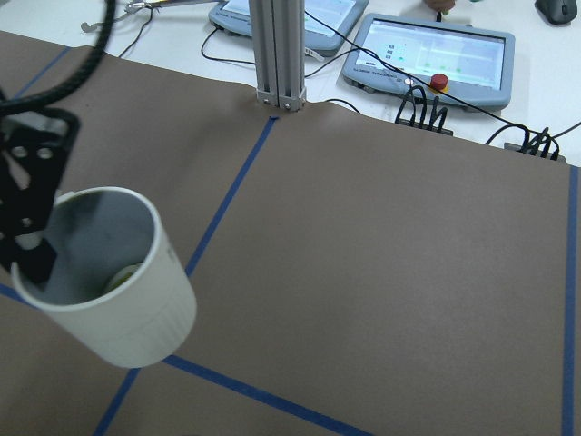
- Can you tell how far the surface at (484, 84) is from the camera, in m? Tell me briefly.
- Seen from the camera, the surface at (484, 84) lies at a depth of 0.748 m.
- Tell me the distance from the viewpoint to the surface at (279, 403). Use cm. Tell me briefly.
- Measured from the camera, the surface at (279, 403) is 39.2 cm away.
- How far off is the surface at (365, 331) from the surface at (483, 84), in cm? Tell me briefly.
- The estimated distance from the surface at (365, 331) to the surface at (483, 84) is 54.6 cm.
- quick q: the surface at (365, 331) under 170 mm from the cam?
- no
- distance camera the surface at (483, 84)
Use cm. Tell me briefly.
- The camera sees the surface at (483, 84) at a depth of 74.8 cm.
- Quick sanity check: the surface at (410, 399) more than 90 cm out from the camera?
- no
